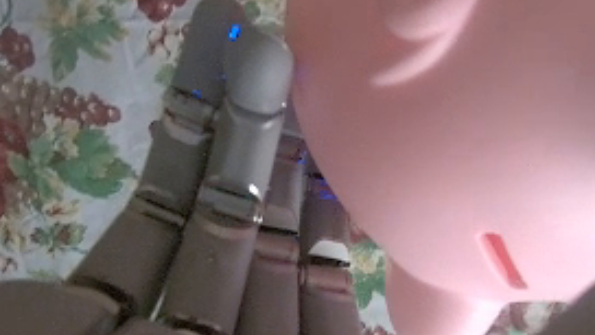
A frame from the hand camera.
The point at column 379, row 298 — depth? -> Approximately 58.8 cm
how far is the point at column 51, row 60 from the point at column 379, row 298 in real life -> Approximately 44.8 cm
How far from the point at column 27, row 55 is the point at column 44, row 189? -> Approximately 13.8 cm
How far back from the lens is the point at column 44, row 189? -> Approximately 60.8 cm
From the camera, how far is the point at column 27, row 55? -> Approximately 58.2 cm
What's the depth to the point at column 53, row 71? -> Approximately 58.1 cm
